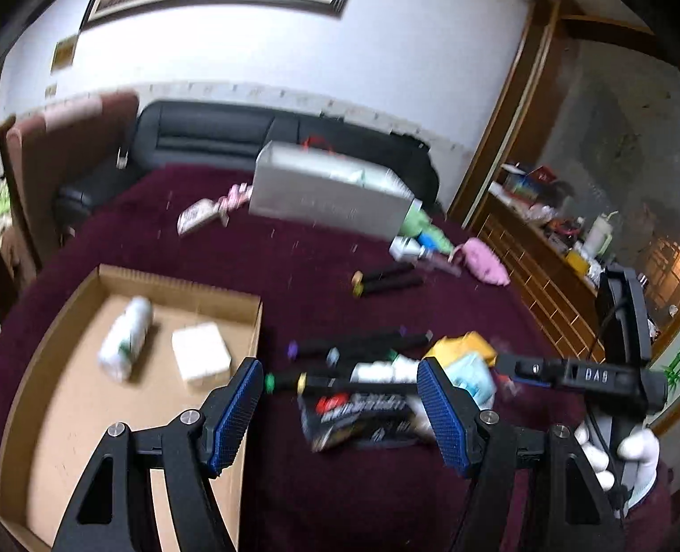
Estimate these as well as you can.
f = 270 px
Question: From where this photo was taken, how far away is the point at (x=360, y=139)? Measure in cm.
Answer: 141.1

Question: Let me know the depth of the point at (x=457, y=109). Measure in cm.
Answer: 147.6

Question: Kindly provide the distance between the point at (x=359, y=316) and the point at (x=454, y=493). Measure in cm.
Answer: 24.4

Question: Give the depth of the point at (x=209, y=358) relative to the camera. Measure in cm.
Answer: 20.8

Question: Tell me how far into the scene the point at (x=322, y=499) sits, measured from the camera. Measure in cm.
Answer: 16.2

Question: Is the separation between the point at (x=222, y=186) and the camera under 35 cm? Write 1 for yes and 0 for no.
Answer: 0

